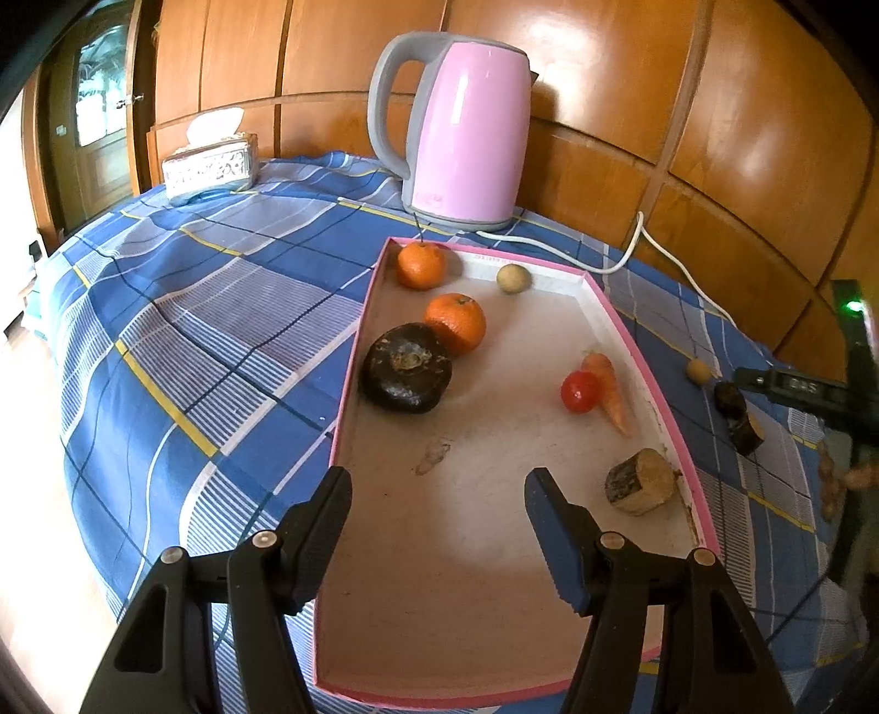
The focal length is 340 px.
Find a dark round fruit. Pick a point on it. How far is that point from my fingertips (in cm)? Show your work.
Where the fingertips would meet: pixel (435, 470), depth ≈ 13.1 cm
Dark round fruit: pixel (407, 365), depth ≈ 17.3 cm
Forward = object depth − fingertip depth = 17.3 − 13.1 = 4.2 cm
Right of the fingertips ≈ -1.5 cm
Down from the fingertips ≈ -4.4 cm
Straight-line distance = √(forward² + right² + down²) = √(4.2² + (-1.5)² + (-4.4)²) = 6.3 cm
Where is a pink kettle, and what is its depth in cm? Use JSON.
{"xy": [459, 172], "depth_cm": 32.0}
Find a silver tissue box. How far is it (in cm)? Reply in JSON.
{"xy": [227, 165], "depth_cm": 39.9}
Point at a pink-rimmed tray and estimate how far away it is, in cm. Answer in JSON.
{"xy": [440, 608], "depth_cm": 11.7}
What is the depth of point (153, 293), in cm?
22.1
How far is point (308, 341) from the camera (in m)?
0.214
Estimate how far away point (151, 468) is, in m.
0.138
